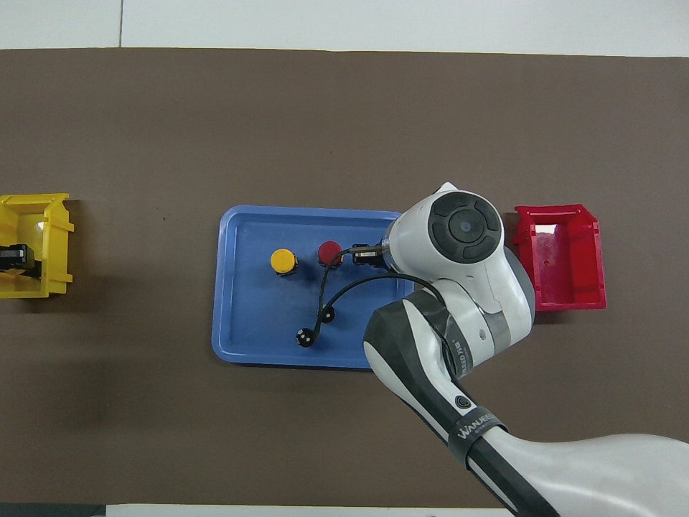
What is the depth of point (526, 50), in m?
0.899
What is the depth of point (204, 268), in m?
0.857
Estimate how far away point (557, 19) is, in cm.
91.3
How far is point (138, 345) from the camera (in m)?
0.842
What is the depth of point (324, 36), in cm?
91.0
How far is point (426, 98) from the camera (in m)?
0.891
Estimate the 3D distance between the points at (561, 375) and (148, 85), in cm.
88.7
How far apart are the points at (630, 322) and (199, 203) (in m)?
0.778
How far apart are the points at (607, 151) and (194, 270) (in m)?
0.764
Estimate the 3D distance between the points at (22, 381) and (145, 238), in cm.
31.7
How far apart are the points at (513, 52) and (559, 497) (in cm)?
79.0
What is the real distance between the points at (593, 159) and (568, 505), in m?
0.701
